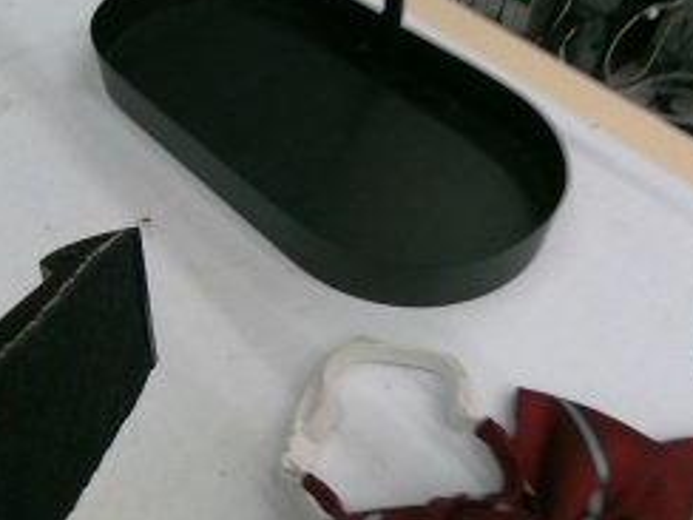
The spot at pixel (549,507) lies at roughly 20.7 cm from the camera.
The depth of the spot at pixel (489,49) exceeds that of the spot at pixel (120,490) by 21.6 cm.
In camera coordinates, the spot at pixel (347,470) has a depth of 22.6 cm.
